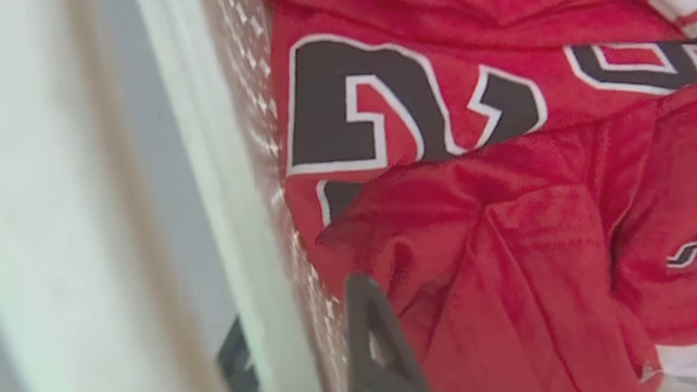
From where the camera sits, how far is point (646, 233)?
8.65 inches

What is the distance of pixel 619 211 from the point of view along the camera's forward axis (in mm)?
220

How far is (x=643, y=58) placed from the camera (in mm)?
209

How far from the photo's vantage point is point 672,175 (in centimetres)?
22.6
